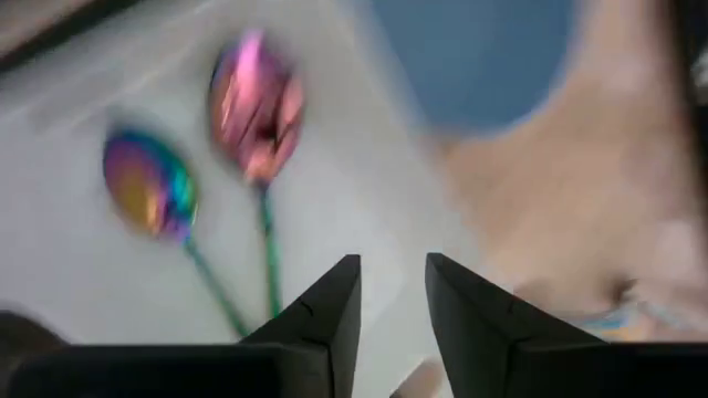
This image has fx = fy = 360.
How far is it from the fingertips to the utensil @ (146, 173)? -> 109 millimeters.
